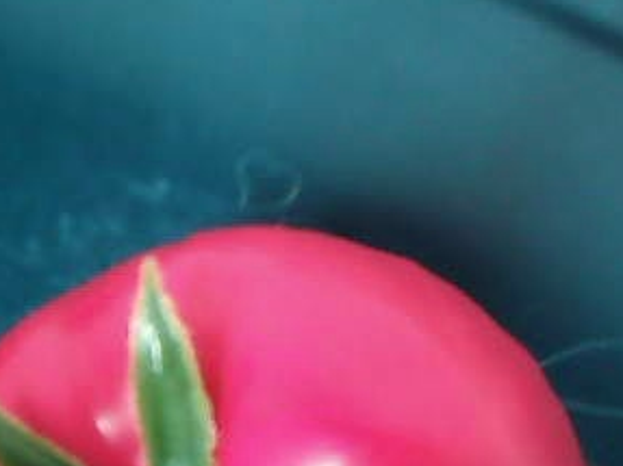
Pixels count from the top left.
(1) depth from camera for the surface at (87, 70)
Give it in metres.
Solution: 0.183 m
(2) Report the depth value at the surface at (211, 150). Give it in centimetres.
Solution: 18.0 cm
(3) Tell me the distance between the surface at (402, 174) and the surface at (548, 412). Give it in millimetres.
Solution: 76 mm
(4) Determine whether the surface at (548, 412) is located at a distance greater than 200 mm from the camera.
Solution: no
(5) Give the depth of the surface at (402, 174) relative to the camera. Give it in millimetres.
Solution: 178 mm
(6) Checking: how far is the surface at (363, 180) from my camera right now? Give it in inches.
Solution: 7.0 in
